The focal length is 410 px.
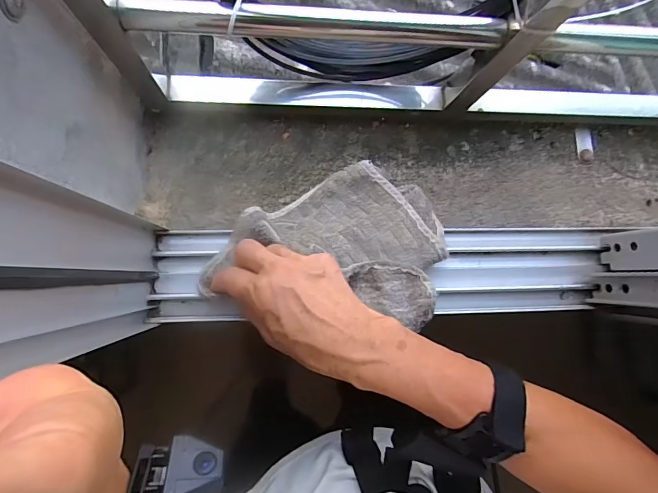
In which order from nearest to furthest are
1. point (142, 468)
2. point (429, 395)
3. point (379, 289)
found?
point (142, 468), point (429, 395), point (379, 289)

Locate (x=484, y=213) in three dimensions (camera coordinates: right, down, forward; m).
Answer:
(0.163, -0.034, 0.428)

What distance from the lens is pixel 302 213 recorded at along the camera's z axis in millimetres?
406

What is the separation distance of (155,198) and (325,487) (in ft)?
0.994

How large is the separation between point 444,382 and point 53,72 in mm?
314

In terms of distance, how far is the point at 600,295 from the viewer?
1.216 ft

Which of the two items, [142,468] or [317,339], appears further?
[317,339]

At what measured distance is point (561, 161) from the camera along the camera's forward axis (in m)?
0.448

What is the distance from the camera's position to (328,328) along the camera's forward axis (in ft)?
0.915

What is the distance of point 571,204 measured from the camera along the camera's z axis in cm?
43.9

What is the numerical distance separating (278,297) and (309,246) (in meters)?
0.076

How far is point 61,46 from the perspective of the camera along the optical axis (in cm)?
25.2

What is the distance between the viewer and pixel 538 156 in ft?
1.464

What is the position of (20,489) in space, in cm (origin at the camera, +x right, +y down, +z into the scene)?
(-7.4, 5.9, 9.9)

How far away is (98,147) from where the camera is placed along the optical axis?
0.992 feet

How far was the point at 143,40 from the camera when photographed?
84.3 centimetres

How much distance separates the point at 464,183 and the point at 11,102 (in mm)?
380

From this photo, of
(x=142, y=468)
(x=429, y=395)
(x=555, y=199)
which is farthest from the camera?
(x=555, y=199)

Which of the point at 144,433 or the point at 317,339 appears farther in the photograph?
the point at 144,433

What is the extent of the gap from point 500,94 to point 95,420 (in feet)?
1.446

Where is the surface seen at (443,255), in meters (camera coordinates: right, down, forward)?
(0.101, 0.008, 0.359)

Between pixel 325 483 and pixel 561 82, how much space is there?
1536 millimetres
